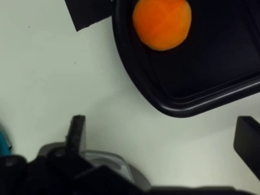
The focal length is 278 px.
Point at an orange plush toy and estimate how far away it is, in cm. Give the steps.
Position in the image: (161, 20)
Edge pixels: (132, 21), (191, 21)
Apparent size = 191 − 132 = 59 px
Physical size ≈ 5.4 cm
Depth = focal length × physical size / apparent size = 278 × 5.4 / 59 = 25.4 cm
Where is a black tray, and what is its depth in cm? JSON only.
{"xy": [225, 28], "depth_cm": 28.1}
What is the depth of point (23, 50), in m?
0.333
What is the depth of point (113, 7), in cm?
27.9
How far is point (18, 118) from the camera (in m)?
0.334
